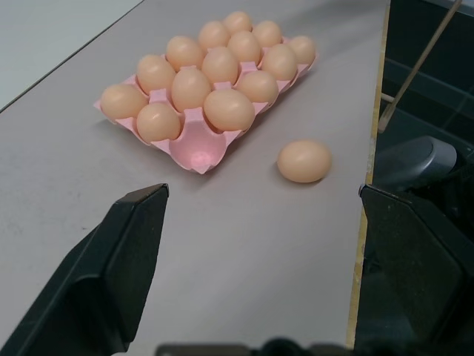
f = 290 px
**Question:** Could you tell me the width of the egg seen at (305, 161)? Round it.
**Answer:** 2 inches

